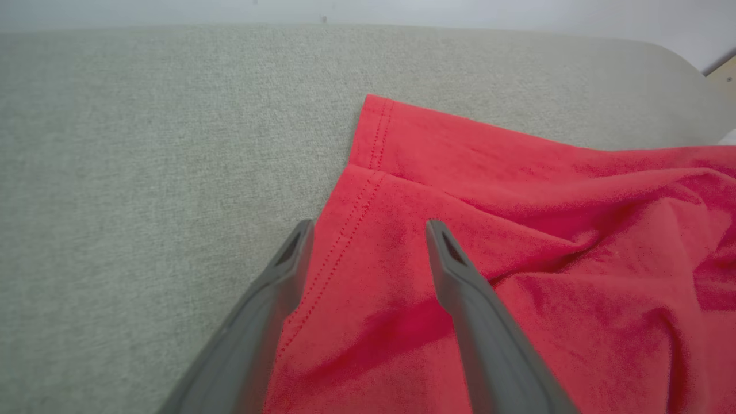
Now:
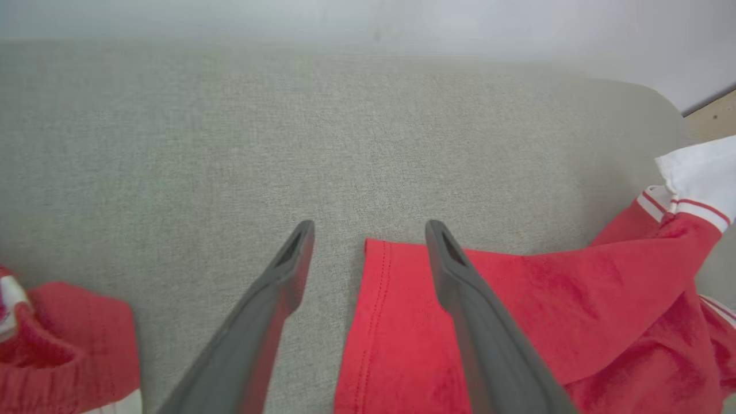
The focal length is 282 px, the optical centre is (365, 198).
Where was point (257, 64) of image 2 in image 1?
[120, 36]
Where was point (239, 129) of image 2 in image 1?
[64, 110]
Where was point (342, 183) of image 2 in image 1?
[203, 165]
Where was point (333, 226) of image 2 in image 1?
[175, 230]
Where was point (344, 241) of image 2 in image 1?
[189, 252]
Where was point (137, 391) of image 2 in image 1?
out of view
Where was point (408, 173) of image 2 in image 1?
[314, 144]
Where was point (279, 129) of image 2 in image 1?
[122, 103]
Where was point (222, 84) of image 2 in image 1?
[62, 62]
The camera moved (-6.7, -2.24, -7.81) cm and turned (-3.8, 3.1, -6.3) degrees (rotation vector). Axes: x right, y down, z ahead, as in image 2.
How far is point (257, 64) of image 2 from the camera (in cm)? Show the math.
Match in image 1: (120, 36)
Lens distortion: too large to triangulate
Depth by eye ≈ 24.1 cm
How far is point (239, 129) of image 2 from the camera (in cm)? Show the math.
Match in image 1: (64, 110)
Lens distortion: too large to triangulate
Depth by eye ≈ 20.6 cm
